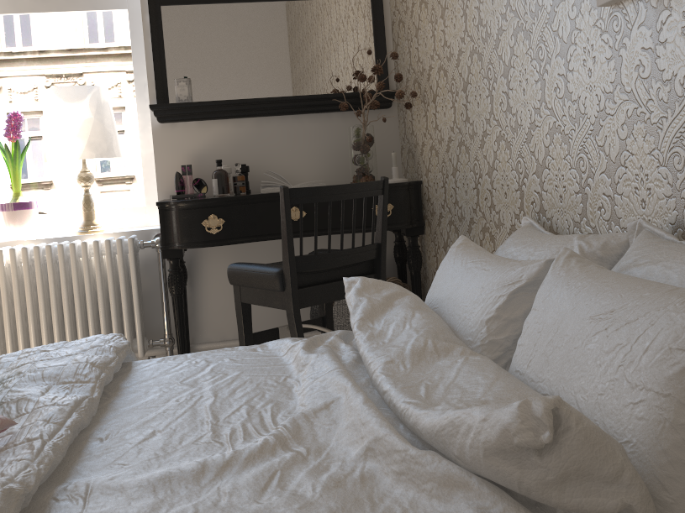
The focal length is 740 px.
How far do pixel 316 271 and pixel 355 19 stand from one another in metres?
1.42

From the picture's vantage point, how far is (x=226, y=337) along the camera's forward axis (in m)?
3.43

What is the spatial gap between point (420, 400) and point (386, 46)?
2.53m

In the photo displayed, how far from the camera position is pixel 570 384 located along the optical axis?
106cm

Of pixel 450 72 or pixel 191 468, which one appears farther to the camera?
pixel 450 72

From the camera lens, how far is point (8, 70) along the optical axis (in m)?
3.39

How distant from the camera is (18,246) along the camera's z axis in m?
3.15

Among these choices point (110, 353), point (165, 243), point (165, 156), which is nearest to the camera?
point (110, 353)

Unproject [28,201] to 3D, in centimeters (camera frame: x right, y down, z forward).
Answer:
(-147, -26, 347)

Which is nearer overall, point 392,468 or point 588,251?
point 392,468

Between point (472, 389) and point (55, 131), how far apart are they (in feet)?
8.54

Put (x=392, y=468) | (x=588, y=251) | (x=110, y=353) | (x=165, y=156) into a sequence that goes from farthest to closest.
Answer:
(x=165, y=156) → (x=110, y=353) → (x=588, y=251) → (x=392, y=468)

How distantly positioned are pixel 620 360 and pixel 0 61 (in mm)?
3266

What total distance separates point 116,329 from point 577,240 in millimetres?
2227

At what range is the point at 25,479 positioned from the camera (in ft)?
3.19

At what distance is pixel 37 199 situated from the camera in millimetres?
3479

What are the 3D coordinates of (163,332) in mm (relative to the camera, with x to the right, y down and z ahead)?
(-805, 338, 3383)

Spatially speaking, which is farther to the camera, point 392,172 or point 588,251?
point 392,172

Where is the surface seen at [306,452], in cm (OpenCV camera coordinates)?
(-5, 29, 111)

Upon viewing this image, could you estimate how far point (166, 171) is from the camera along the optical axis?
10.9 feet

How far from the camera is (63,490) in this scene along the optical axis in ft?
3.42

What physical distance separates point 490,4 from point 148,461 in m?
1.64

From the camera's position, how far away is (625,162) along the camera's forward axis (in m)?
1.52
